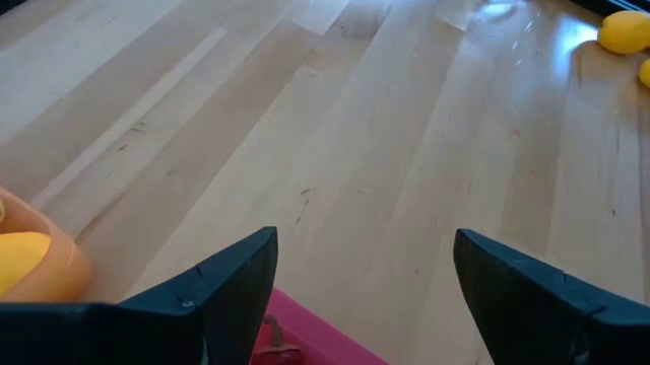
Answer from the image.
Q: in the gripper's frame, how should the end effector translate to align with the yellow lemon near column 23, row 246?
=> Left by 166mm; down by 31mm.
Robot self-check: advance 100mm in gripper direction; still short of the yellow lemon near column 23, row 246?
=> No.
